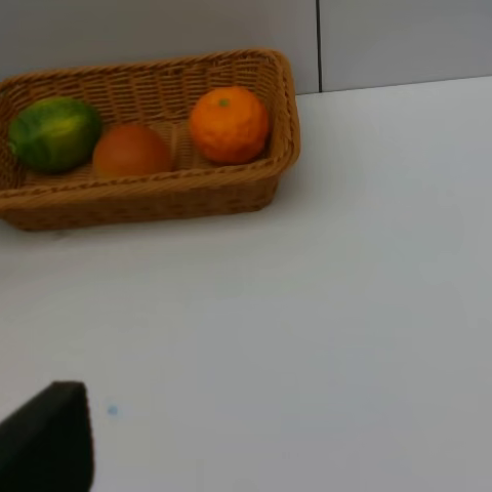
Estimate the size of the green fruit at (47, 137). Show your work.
Real span ≈ 8.5 cm
Edges: (11, 149), (100, 120)
Span in the image = √((100 − 11)² + (149 − 120)²) = 94 px
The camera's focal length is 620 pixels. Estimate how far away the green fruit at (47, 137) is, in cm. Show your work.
Distance from the camera = focal length × real span / span in the image = 620 × 8.5 / 94 = 56.1 cm
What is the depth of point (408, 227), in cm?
54.4
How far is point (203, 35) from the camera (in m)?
0.645
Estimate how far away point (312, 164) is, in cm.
62.0
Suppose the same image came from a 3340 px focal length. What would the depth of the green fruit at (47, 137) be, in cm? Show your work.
Distance from the camera = focal length × real span / span in the image = 3340 × 8.5 / 94 = 302.0 cm
